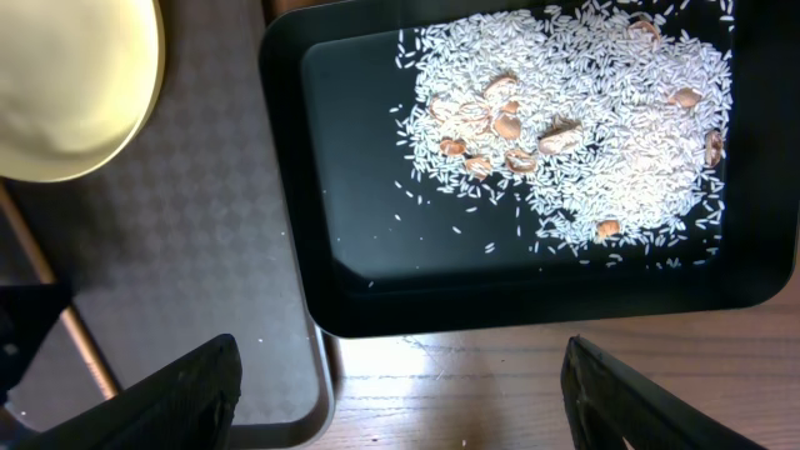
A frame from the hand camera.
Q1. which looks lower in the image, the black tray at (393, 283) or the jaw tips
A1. The jaw tips

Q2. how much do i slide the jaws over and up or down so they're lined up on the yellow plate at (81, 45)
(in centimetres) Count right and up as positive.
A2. (-20.1, 6.8)

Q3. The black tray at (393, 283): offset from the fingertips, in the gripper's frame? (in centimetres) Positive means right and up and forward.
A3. (-0.3, -8.2, 16.5)

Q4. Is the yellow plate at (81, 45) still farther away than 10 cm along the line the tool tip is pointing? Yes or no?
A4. Yes

